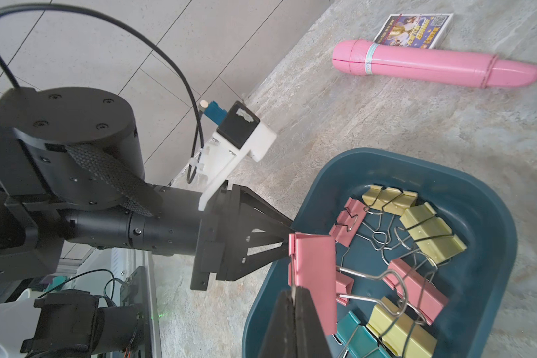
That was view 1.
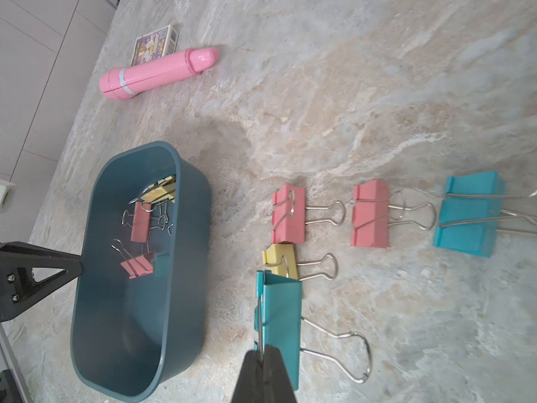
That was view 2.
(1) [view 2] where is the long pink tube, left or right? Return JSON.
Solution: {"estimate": "left"}
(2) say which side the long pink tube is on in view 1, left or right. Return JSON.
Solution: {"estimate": "right"}
